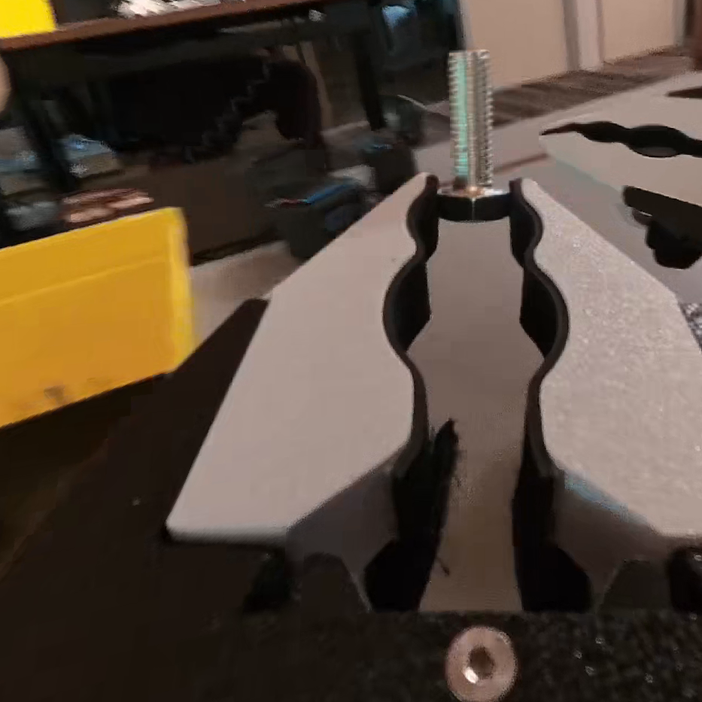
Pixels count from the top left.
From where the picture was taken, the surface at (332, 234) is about 0.517 m away.
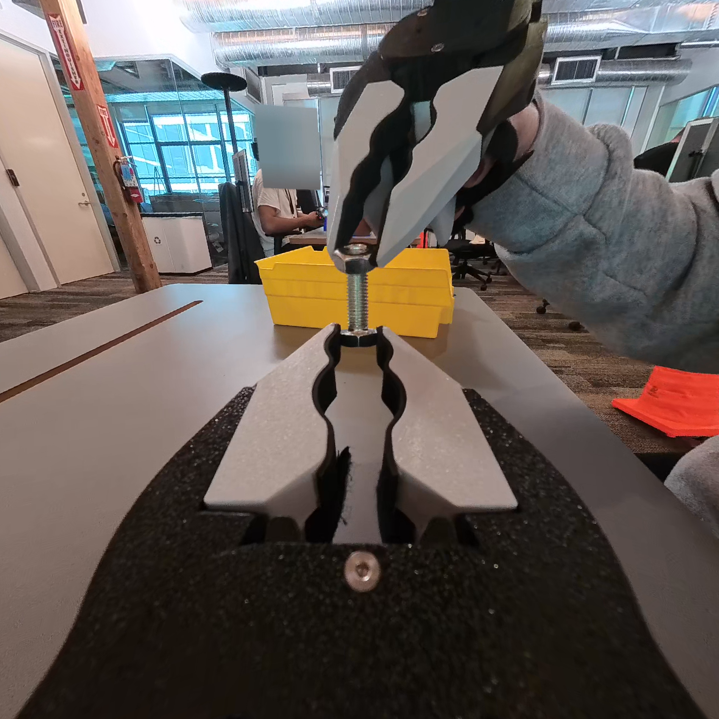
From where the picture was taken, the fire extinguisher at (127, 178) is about 2.849 m away.
